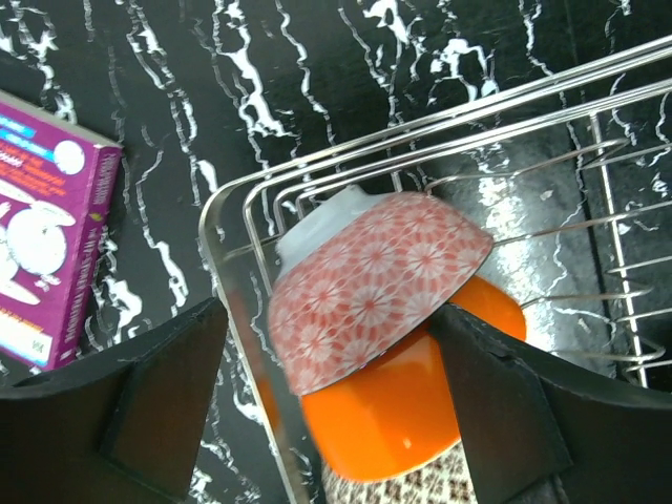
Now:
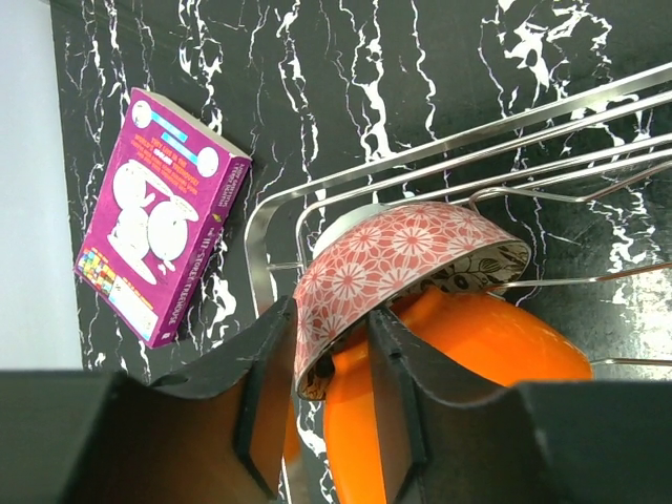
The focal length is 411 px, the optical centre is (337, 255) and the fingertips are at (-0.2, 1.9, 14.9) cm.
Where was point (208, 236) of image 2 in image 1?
[90, 239]
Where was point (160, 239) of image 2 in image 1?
[30, 253]
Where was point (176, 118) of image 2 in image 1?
[13, 110]
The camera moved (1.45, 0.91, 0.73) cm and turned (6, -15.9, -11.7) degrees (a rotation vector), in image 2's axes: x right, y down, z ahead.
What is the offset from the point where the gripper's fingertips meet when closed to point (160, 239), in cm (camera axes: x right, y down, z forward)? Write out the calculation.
Same point in image 1: (30, 253)
Lens distortion: small, but there's too little parallax to triangulate reliably
Depth: about 35.7 cm
Right of the camera = (x - centre x) * depth / focal length = (160 - 337) * 35.7 / 411 = -15.4 cm
Down from the camera = (y - centre y) * depth / focal length = (239 - 255) * 35.7 / 411 = -1.4 cm
Offset = (right, down, depth) - fingertips = (-15.4, -1.4, 35.7) - (-0.2, 1.9, 14.9) = (-15.2, -3.3, 20.8) cm
If I closed now, would that point be between the fingertips? no
